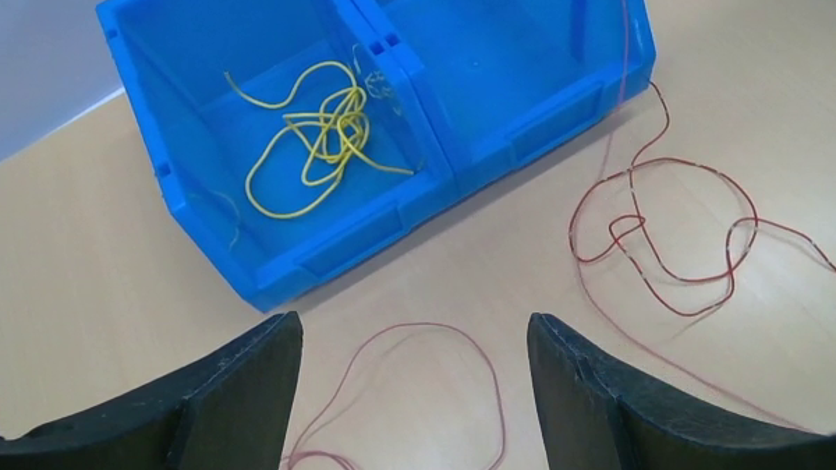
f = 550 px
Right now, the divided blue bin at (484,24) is 38 centimeters from the gripper tips.
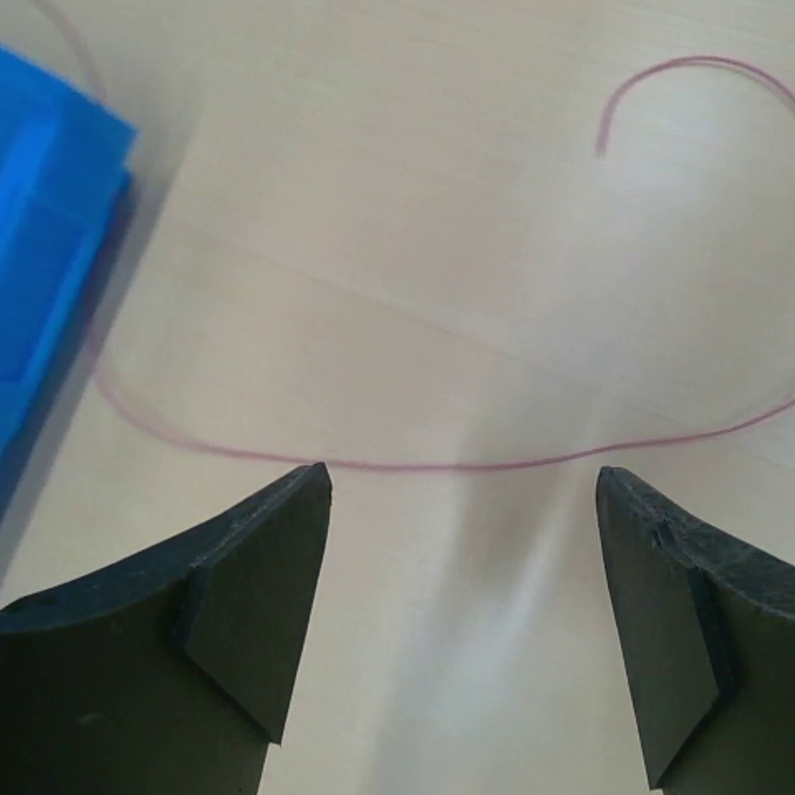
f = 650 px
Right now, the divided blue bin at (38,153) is 19 centimeters from the gripper tips.
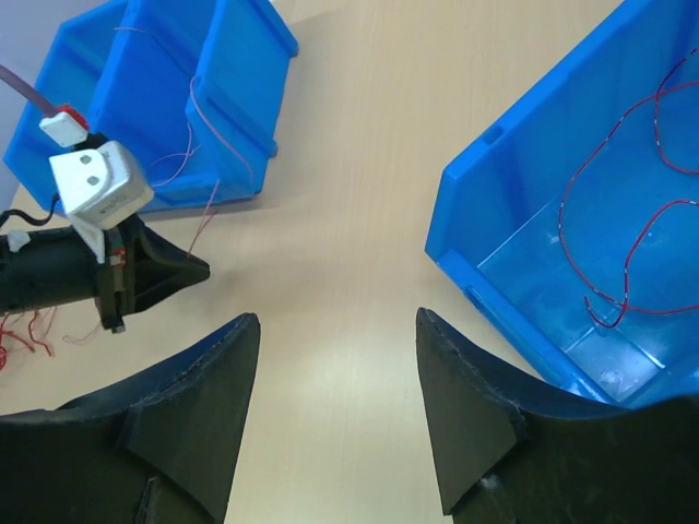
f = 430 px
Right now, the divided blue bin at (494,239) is 18 centimeters from the gripper tips.
